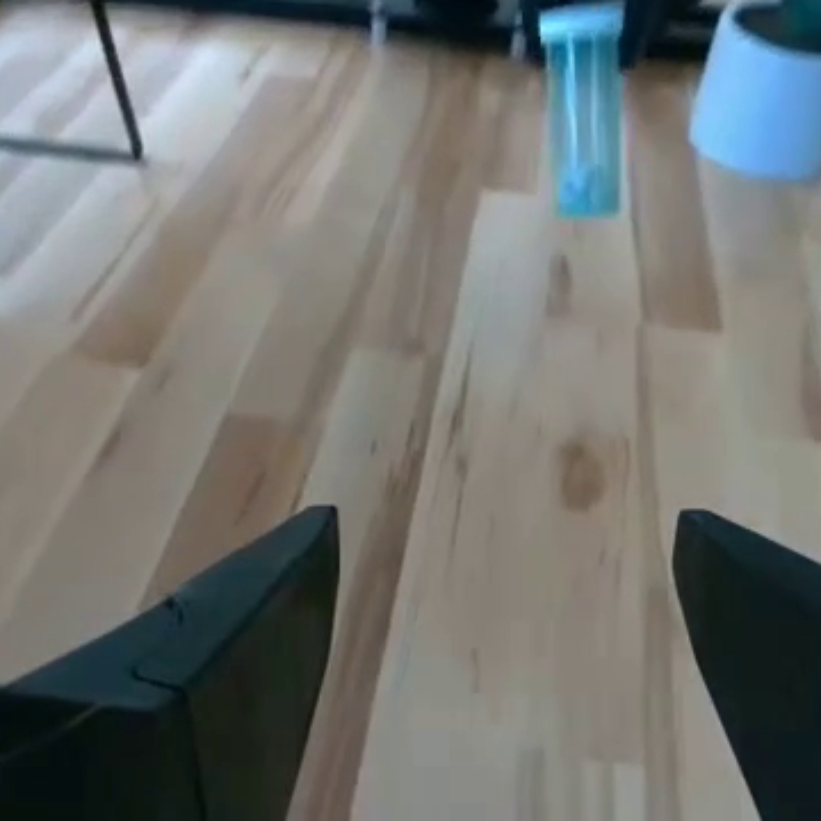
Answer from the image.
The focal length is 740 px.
Q1. How far off is the potted plant from whoever took this picture, in centimeters? Tell me briefly.
A1. Close to 40.9 centimetres.

Q2. in gripper-cam coordinates, is the potted plant an up move or a down move? Tell me briefly.
A2. Nudge it up.

Q3. Is the potted plant on the left or right of the gripper as seen in the photo? Tell me briefly.
A3. Going by the photo, right.

